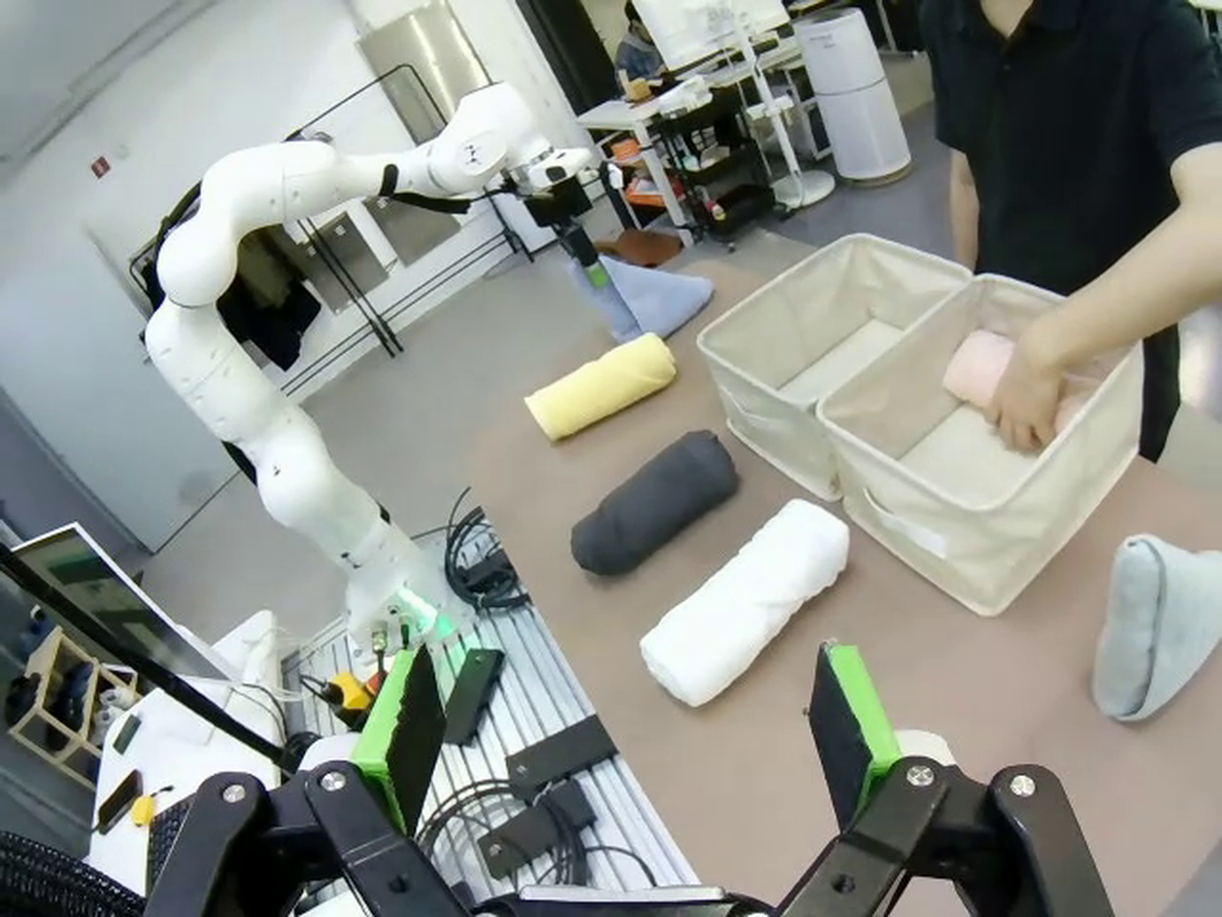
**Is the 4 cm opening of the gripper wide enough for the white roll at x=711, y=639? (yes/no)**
No.

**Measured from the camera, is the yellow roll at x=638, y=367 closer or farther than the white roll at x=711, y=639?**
Farther.

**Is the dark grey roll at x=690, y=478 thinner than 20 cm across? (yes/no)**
Yes.

